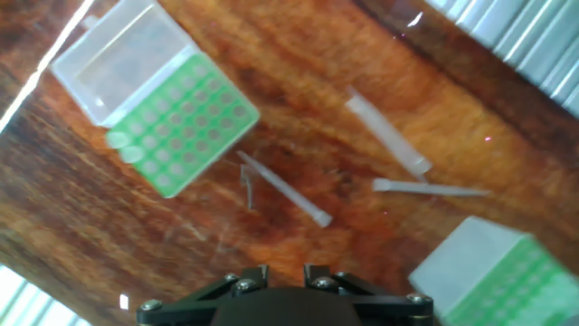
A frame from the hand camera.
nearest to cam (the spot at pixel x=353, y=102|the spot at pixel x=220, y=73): the spot at pixel x=220, y=73
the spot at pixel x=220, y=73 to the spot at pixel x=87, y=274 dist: 326 mm
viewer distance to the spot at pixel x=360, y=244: 538 mm
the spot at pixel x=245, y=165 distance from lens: 523 mm
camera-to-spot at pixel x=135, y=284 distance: 524 mm
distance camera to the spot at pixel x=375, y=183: 534 mm
